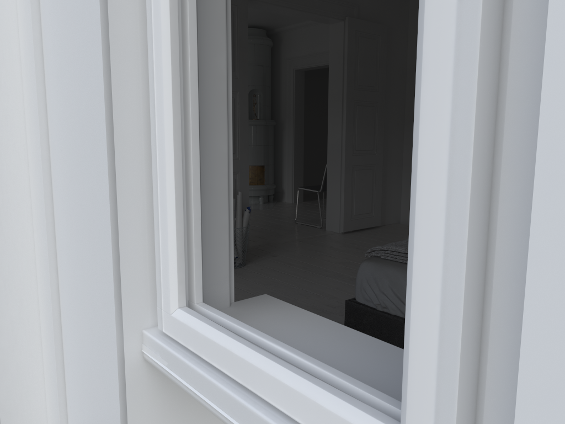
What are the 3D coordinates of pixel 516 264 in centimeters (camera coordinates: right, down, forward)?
(15, 4, 32)

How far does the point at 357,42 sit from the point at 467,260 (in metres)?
5.39

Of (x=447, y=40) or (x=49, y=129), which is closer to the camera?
(x=447, y=40)

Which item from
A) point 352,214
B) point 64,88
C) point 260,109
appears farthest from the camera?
point 260,109

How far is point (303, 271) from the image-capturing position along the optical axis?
13.2 feet

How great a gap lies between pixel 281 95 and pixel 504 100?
790cm

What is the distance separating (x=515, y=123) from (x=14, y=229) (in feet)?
5.53

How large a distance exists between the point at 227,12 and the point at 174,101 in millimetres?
226

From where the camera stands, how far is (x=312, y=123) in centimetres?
922

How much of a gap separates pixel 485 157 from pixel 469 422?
190 millimetres

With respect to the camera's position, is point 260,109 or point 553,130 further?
point 260,109

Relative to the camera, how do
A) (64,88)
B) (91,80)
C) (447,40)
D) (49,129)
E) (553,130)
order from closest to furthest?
(553,130) → (447,40) → (91,80) → (64,88) → (49,129)

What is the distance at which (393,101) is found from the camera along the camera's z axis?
594cm

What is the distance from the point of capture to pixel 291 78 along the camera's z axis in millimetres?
7790

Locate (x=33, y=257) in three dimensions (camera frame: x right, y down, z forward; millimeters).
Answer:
(-854, 162, 1681)

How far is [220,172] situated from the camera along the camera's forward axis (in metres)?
0.77

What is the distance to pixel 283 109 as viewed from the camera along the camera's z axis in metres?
8.01

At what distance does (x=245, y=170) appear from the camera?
457cm

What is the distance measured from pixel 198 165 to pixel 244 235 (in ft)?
11.8

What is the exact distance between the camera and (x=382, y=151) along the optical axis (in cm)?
581

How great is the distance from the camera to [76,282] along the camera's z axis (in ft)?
4.72

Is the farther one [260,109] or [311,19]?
[260,109]

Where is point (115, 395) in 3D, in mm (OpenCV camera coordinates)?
(-436, 482, 1275)
